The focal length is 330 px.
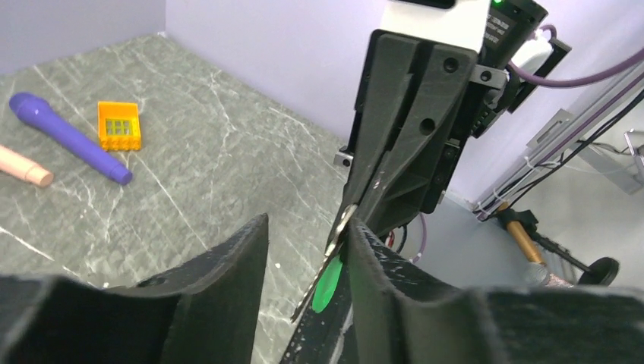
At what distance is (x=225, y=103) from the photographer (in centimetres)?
79.2

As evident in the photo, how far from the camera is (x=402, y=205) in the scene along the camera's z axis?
20.0 centimetres

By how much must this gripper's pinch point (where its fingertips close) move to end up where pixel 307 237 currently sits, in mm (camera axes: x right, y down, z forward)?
(-20, 82, 460)

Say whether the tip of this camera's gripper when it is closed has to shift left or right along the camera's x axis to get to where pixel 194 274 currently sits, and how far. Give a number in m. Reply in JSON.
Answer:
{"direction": "left", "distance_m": 0.026}

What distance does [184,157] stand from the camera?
63.5 centimetres

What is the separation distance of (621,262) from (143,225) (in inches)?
49.53

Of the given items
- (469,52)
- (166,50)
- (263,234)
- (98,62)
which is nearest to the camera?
(263,234)

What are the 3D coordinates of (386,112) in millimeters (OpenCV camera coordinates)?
(35, -38, 176)

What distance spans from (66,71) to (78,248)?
43.3cm

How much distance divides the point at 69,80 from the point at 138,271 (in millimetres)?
465

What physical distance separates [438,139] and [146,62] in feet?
2.692

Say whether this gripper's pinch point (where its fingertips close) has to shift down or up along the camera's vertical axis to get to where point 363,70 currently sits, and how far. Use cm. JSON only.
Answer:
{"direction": "up", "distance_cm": 8.5}

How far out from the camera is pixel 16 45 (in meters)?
0.607

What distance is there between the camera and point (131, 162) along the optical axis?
22.87 inches

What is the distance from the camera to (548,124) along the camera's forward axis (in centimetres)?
72.2

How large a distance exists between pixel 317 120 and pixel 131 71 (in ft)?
1.514

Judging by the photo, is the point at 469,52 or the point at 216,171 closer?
the point at 469,52

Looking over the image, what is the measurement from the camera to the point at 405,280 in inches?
3.14

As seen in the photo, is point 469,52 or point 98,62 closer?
point 469,52

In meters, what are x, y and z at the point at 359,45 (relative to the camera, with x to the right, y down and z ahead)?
(0.088, -0.318, 0.750)

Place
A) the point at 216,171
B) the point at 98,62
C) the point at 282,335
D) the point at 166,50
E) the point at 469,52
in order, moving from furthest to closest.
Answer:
1. the point at 166,50
2. the point at 98,62
3. the point at 216,171
4. the point at 282,335
5. the point at 469,52

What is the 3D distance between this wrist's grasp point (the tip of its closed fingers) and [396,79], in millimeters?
91

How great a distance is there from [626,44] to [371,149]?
70.9cm

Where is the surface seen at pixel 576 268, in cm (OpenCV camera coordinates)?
(66.7, 22.2, 84.9)

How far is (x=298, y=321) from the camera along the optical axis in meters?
0.496

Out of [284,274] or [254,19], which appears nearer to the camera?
[284,274]

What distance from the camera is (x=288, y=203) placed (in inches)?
25.58
